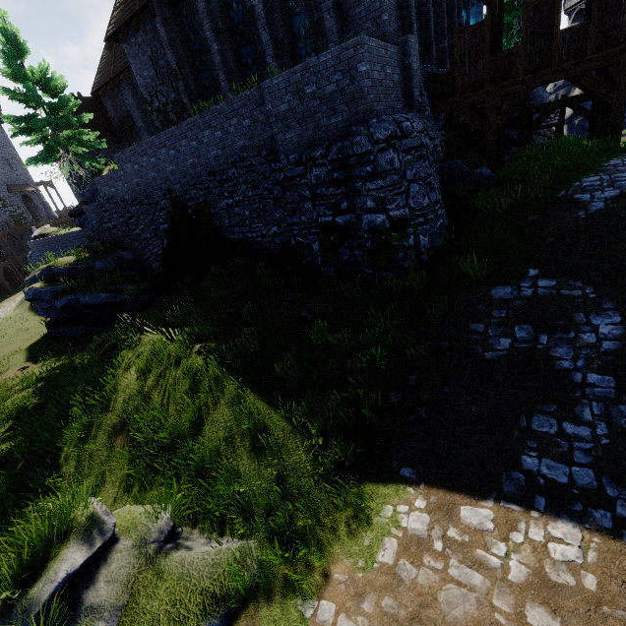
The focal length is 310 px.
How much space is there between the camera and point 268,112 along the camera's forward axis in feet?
33.8

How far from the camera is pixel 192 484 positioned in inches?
256

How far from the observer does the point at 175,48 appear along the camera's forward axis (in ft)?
52.1

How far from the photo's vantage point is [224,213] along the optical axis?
13261 millimetres

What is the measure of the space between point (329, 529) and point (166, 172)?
1513cm

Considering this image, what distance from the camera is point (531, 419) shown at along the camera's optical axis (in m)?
5.10

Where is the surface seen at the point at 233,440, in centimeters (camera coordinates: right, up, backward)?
(-171, -275, -681)

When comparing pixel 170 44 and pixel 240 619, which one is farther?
pixel 170 44

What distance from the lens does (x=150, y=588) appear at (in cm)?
463

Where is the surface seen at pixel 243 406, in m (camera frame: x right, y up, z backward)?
(-1.62, -2.17, -7.35)

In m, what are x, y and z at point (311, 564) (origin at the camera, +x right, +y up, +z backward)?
(-0.02, -3.87, -4.85)

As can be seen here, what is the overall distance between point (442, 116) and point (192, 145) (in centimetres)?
1165

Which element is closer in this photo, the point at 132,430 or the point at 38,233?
the point at 132,430

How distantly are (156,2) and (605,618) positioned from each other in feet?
79.0

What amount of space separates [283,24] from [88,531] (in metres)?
17.3

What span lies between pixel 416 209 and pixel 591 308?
182 inches

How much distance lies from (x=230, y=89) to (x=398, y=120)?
35.5 feet

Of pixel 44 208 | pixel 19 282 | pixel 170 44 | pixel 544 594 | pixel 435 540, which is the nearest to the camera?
pixel 544 594

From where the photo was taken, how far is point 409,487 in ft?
16.8

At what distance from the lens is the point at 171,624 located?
427cm

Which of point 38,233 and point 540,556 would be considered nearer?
point 540,556

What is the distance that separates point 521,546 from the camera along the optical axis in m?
4.02

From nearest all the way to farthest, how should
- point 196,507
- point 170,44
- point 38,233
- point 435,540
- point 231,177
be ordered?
point 435,540 < point 196,507 < point 231,177 < point 170,44 < point 38,233
